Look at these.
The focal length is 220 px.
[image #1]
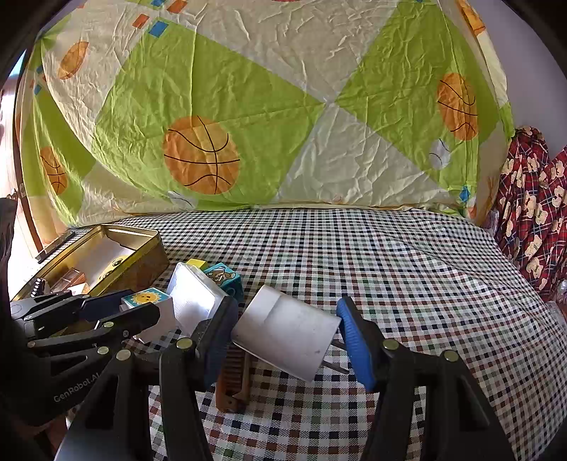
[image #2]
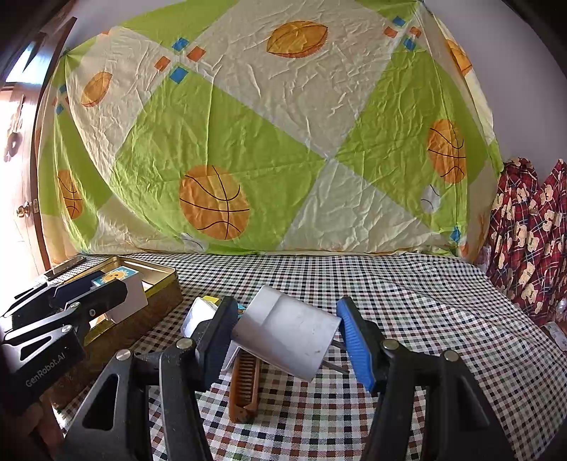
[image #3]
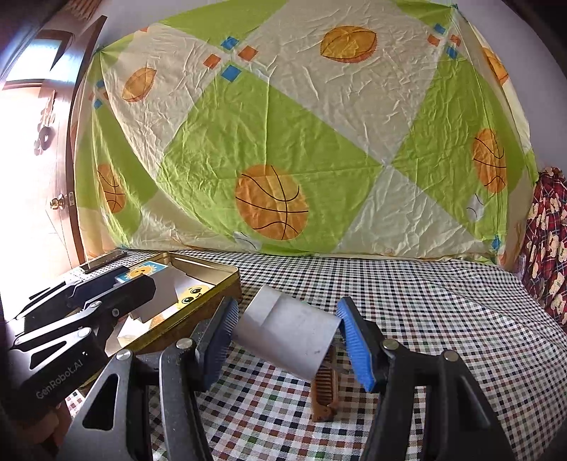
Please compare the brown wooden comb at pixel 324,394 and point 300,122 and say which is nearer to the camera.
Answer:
the brown wooden comb at pixel 324,394
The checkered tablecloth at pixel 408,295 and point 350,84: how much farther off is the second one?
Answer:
about 5.3 cm
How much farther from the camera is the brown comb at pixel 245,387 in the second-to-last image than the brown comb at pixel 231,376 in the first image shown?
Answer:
2.2 cm
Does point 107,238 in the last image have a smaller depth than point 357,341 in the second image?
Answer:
no
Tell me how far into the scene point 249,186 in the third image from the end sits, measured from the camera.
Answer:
about 39.9 cm
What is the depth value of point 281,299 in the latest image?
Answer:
about 11.0 cm
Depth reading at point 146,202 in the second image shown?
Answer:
about 43.6 cm
